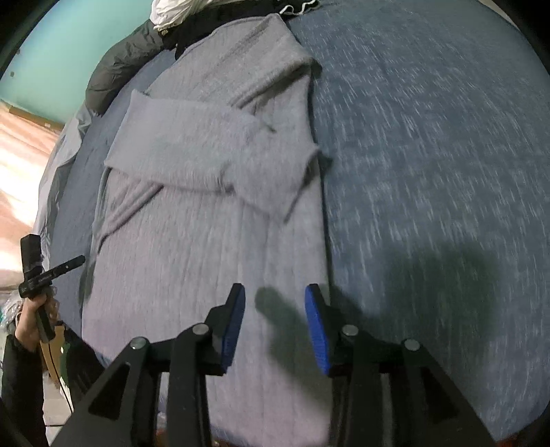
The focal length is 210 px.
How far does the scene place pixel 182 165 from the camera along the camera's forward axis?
22.2 centimetres

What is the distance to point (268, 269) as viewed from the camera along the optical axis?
150 mm

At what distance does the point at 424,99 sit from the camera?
0.415ft

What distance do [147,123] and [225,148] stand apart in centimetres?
25.1

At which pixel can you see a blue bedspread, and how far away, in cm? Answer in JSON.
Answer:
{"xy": [429, 171], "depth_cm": 11.4}

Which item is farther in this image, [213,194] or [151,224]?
[151,224]

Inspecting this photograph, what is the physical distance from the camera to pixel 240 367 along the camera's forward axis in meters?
0.136

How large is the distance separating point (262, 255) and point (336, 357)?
0.323 ft

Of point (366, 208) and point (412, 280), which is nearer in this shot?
point (412, 280)

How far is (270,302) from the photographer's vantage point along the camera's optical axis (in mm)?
142

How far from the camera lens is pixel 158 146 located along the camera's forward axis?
25.7 cm

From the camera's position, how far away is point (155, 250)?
21.0 centimetres

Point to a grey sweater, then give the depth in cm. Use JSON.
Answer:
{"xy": [206, 240], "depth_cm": 18.1}

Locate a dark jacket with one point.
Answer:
(120, 65)

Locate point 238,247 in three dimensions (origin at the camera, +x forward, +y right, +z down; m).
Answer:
(0.165, -0.029, 0.011)

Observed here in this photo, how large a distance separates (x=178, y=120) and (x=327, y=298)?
11.84 inches

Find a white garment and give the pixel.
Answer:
[179,13]

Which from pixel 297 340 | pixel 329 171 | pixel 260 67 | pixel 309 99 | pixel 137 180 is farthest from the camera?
pixel 137 180

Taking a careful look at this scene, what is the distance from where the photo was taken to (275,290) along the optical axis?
0.143 m

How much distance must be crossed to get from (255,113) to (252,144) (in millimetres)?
50

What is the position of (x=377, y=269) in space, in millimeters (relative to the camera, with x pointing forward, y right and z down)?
(116, 62, 21)
